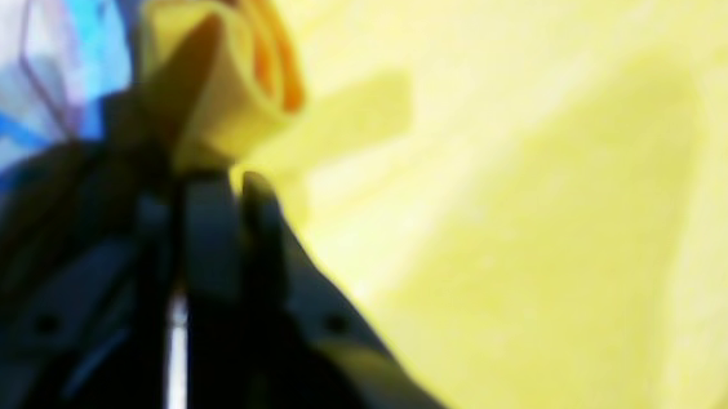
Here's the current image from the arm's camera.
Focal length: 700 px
Operator: For this photo, is the spot at (x=276, y=262) or the spot at (x=45, y=359) closer to the camera?
Robot: the spot at (x=45, y=359)
Operator: What's the distance from my viewpoint to the spot at (x=343, y=338)?
Robot: 9 centimetres
Operator: what is distance of the spot at (x=50, y=222) to the camera
Robot: 9 centimetres
Operator: What's the distance to the spot at (x=53, y=94) from the camera position?
Robot: 9 centimetres
